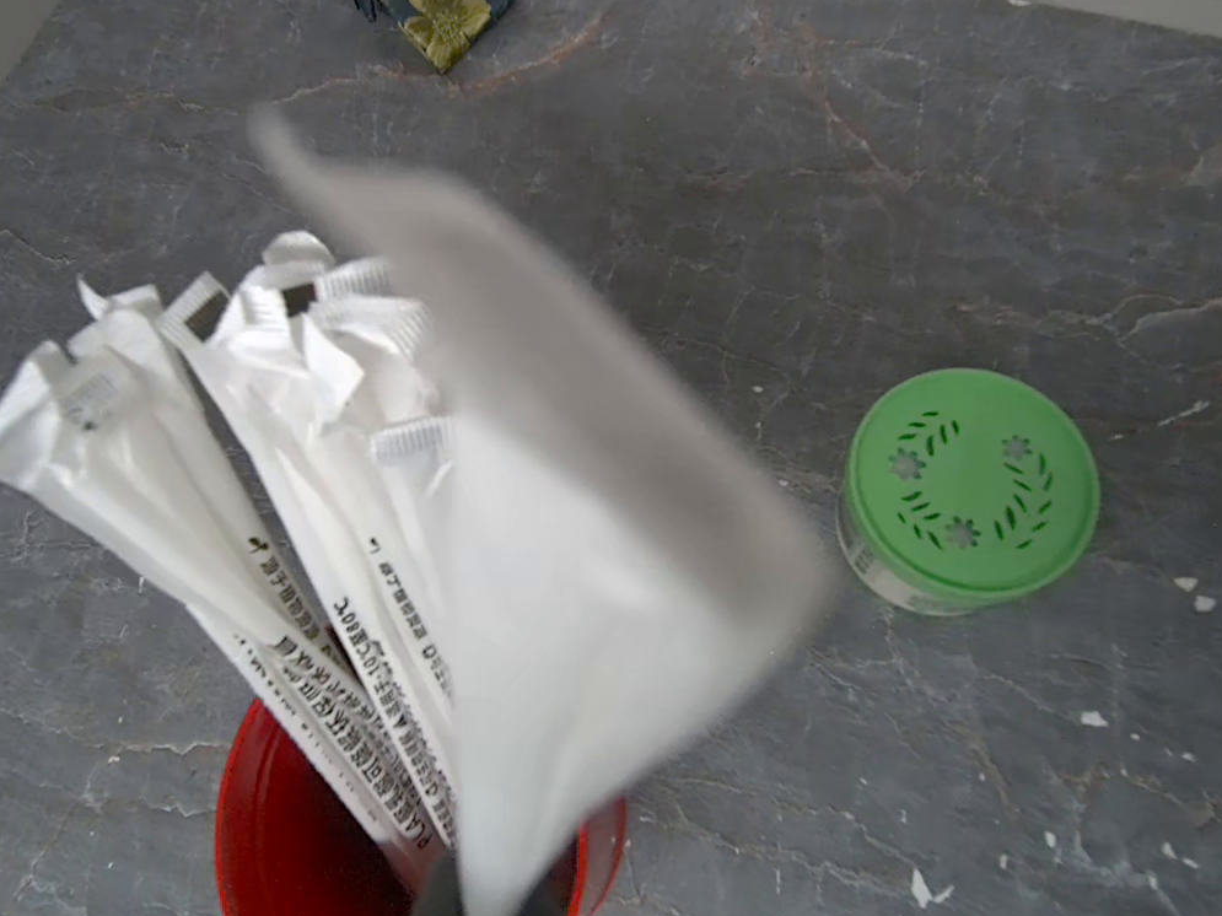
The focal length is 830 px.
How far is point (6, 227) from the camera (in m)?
0.46
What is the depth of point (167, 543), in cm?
14.9
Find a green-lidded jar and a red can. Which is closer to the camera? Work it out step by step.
Green-lidded jar: pixel (970, 483), depth ≈ 24.9 cm
Red can: pixel (294, 884), depth ≈ 22.6 cm
Compare the depths: 22.6 < 24.9
Answer: red can
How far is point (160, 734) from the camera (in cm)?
33.9
